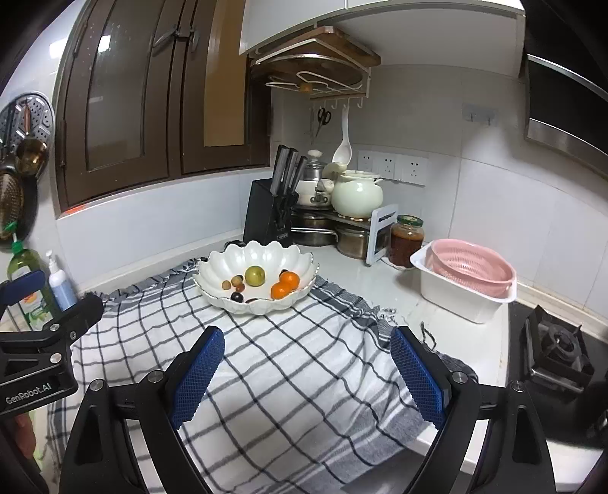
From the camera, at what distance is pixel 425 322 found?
44.7 cm

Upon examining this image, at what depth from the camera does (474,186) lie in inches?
21.22

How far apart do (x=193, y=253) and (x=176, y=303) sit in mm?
218

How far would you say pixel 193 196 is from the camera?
0.613m

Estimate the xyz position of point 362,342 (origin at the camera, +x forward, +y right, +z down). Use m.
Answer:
(0.403, 0.101, 0.147)

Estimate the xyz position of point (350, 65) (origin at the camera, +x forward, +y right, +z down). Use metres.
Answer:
(0.423, 0.106, -0.488)

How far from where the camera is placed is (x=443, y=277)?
44.0 centimetres

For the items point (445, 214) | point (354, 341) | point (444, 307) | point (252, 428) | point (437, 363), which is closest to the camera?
point (437, 363)

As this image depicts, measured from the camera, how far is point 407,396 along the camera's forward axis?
290mm

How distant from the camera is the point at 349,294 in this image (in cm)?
53.1

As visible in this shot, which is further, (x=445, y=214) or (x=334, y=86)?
(x=445, y=214)

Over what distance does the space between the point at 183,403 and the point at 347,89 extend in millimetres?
786

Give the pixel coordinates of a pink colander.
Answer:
[471,269]

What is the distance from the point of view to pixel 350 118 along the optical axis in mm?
724

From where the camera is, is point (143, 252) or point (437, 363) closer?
point (437, 363)

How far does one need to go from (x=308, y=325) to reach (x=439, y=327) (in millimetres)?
280

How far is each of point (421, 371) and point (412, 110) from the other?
775mm

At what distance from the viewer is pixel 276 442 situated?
0.230 meters
